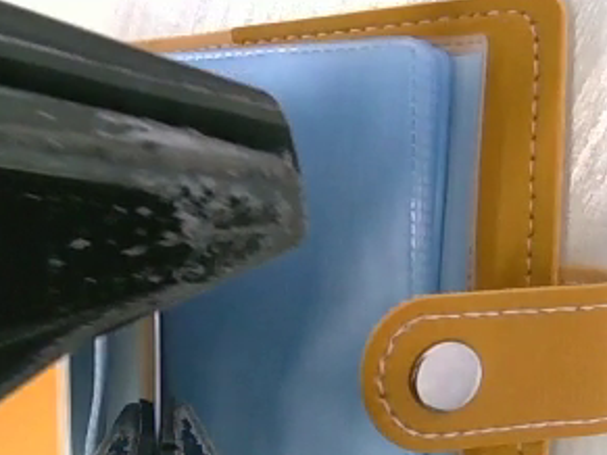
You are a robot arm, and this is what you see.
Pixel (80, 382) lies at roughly 16.2 centimetres from the camera.
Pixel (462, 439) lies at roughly 11.5 centimetres from the camera.
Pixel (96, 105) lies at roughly 7.5 centimetres from the camera.
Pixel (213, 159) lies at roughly 8.0 centimetres from the camera.
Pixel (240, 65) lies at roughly 14.4 centimetres from the camera.
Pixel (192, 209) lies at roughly 8.1 centimetres from the camera.
